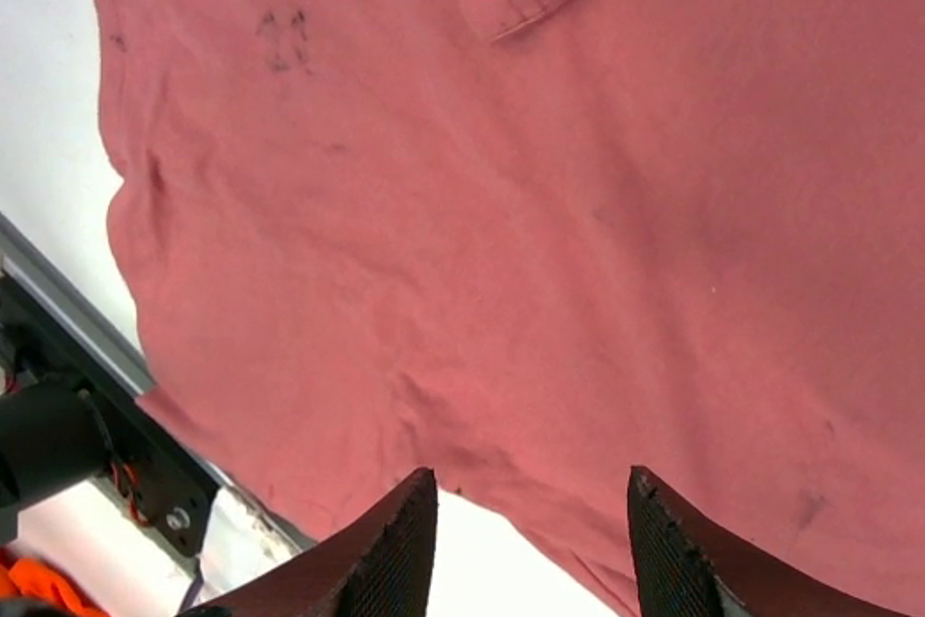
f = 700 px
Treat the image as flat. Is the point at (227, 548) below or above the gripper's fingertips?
below

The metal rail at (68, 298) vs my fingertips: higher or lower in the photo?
higher

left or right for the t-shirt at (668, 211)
right

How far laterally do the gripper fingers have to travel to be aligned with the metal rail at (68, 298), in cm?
left: 28.0 centimetres

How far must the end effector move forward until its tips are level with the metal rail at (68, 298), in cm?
approximately 21.9 centimetres

